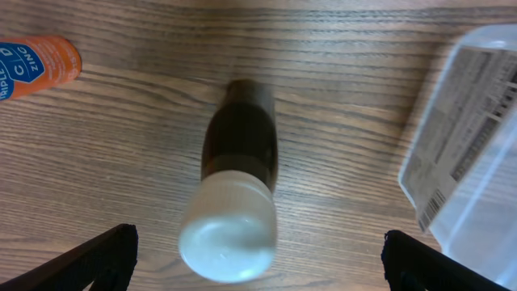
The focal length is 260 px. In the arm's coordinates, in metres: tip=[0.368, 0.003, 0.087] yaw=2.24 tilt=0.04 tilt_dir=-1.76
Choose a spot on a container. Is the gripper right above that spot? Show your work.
Container: at (458, 170)
Spot straight below the gripper: (256, 239)
Offset right in the image ≈ 0.093 m
Offset up in the image ≈ 0.010 m
Image right, in the arm's axes = (cos(yaw), sin(yaw)) = (cos(2.24), sin(2.24)) = (-0.620, 0.784)
Image up, in the arm's axes = (-sin(yaw), cos(yaw)) = (-0.784, -0.620)
Move = offset right * image right + offset up * image up = 0.093 * (-0.620, 0.784) + 0.010 * (-0.784, -0.620) = (-0.066, 0.067) m
New position = tip + move = (0.368, 0.003) + (-0.066, 0.067) = (0.302, 0.070) m
Distance to move = sqrt((-0.066)^2 + 0.067^2) = 0.094 m
Lined up (within 0.02 m)? 0.094 >= 0.02, so no
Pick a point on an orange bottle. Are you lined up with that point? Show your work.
Orange bottle: at (40, 59)
Spot straight below the gripper: (256, 239)
Offset right in the image ≈ -0.114 m
Offset up in the image ≈ 0.054 m
Image right, in the arm's axes = (cos(yaw), sin(yaw)) = (cos(2.24), sin(2.24)) = (-0.620, 0.784)
Image up, in the arm's axes = (-sin(yaw), cos(yaw)) = (-0.784, -0.620)
Move = offset right * image right + offset up * image up = -0.114 * (-0.620, 0.784) + 0.054 * (-0.784, -0.620) = (0.028, -0.123) m
New position = tip + move = (0.368, 0.003) + (0.028, -0.123) = (0.396, -0.120) m
Distance to move = sqrt(0.028^2 + (-0.123)^2) = 0.126 m
Lined up (within 0.02 m)? 0.126 >= 0.02, so no
